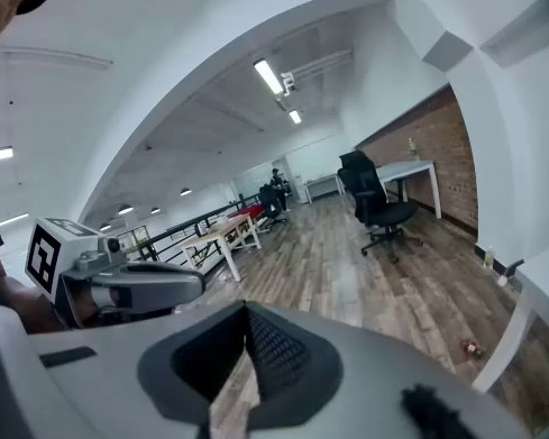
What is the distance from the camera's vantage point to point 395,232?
182.1 cm

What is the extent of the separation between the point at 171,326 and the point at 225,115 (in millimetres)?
4416

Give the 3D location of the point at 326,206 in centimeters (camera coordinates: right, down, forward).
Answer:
(141.6, -36.2, 461.5)

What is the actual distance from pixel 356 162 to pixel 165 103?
2029mm

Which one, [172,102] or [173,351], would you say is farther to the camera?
[172,102]

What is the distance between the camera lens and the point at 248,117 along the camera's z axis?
409.6cm

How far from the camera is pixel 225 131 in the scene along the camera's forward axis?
13.884 feet

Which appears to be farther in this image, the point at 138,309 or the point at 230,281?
the point at 230,281

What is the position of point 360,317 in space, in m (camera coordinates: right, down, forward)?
(0.669, 0.729, 1.146)

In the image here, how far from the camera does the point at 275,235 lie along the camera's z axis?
3812 millimetres

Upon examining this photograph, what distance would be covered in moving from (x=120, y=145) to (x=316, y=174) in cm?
500.9

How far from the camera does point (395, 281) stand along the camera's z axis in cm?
131.2

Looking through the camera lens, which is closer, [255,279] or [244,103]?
[255,279]

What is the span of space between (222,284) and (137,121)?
7.802ft

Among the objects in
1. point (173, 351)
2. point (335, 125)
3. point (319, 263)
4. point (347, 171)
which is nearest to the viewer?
point (173, 351)

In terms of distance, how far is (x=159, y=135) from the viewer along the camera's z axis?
2884 millimetres

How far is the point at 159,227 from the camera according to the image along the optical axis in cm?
428.1

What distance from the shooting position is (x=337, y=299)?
4.691 ft

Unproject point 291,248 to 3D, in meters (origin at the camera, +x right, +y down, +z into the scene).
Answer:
(0.290, 0.496, 2.884)

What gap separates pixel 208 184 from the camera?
181.39 inches

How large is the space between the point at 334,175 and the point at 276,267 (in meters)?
3.986

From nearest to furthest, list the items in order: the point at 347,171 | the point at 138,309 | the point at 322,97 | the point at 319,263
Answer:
the point at 138,309, the point at 347,171, the point at 319,263, the point at 322,97

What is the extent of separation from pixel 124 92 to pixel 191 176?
11.634 feet
